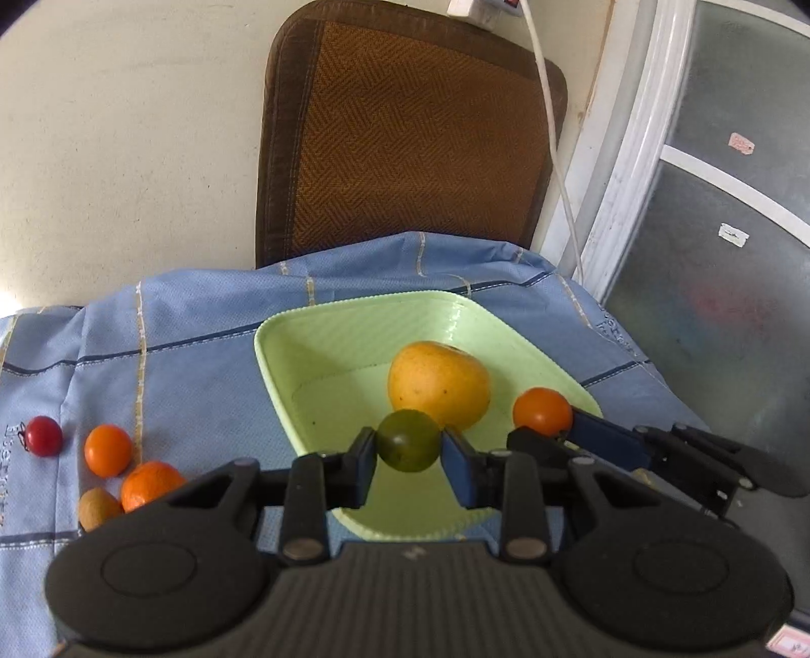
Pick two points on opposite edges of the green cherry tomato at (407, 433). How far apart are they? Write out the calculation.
Physical size: about 2.5 cm
Endpoints: (403, 472), (411, 409)
Apparent size = sqrt((411 - 403)^2 + (472 - 409)^2) = 64 px
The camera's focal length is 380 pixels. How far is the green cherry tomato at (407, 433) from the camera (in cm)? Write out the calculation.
Distance = focal length * physical size / apparent size = 380 * 2.5 / 64 = 14.8 cm
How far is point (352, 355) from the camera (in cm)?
27.0
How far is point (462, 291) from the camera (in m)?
0.375
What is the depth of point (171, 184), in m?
0.265
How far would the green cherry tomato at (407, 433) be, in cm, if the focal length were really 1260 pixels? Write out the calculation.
Distance = focal length * physical size / apparent size = 1260 * 2.5 / 64 = 49.2 cm
